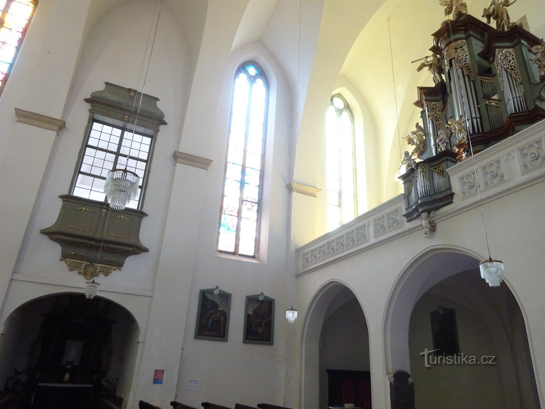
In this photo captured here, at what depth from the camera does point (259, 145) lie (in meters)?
13.5

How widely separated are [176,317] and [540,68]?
924 centimetres

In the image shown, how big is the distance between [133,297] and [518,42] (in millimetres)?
9955

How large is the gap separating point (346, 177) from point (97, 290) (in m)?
8.72

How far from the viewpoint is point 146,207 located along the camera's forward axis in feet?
35.9

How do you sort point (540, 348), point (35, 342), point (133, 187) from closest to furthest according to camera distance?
point (540, 348) → point (133, 187) → point (35, 342)

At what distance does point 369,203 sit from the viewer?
1414 cm

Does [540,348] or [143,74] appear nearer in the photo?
[540,348]

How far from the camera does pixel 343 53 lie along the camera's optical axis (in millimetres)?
13000

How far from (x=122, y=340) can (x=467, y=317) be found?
9420 millimetres

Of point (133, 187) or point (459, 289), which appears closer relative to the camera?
point (133, 187)

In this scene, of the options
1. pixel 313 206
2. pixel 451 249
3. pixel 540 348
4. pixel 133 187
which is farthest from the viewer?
pixel 313 206

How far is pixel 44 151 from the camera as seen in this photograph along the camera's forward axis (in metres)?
9.88

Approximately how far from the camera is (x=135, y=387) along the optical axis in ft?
30.0

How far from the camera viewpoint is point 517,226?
233 inches

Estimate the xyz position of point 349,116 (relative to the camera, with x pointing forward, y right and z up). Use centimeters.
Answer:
(1547, 283, 323)

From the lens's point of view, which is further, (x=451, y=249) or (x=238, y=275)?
(x=238, y=275)

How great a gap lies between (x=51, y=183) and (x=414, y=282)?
8433 mm

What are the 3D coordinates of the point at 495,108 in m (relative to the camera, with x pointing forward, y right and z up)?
(7.91, 4.18, 1.80)

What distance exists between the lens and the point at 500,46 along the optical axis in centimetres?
856

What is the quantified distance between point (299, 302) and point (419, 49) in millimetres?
8741

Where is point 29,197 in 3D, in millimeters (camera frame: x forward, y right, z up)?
(9430, -5430, 163)

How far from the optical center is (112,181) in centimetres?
823
